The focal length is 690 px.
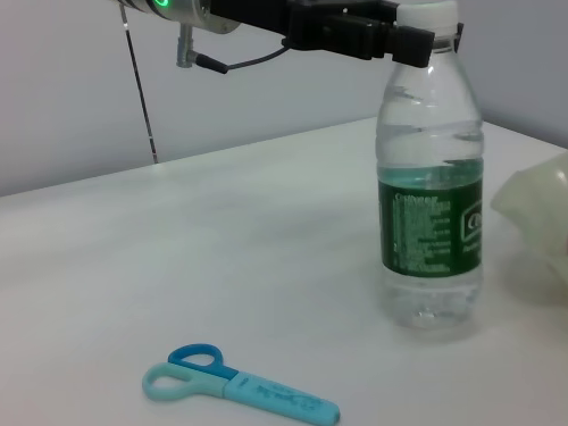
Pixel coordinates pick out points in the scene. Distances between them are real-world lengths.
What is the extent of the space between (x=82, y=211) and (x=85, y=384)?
1.059 ft

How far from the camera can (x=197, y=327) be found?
0.462 m

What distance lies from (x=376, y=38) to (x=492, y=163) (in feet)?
1.166

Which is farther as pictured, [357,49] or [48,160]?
[48,160]

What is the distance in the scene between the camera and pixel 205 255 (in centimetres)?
57.1

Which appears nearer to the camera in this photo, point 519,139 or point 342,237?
point 342,237

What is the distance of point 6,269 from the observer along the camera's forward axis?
59.6 cm

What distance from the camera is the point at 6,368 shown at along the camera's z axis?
0.447 meters

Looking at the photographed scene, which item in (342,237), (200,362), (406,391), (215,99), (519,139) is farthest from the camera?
(215,99)

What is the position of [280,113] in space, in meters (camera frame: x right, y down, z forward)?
(-0.005, -0.128, 0.880)

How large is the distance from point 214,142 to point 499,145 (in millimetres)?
347

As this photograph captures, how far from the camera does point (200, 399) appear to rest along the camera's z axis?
38.8cm

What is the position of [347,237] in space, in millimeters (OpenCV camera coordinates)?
(52, 21, 566)

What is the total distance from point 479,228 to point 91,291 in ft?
0.969

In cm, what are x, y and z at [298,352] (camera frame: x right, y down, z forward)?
(0.9, 8.5, 41.8)

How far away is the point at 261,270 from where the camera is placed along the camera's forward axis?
1.738 feet

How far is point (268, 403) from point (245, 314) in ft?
0.361

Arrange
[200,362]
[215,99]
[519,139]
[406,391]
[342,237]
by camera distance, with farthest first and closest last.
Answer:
1. [215,99]
2. [519,139]
3. [342,237]
4. [200,362]
5. [406,391]

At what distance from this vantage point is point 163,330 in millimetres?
466

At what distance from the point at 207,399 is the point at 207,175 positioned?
1.354ft

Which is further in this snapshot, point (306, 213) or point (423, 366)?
point (306, 213)

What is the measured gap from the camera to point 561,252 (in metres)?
0.454

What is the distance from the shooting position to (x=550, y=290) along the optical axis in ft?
1.466
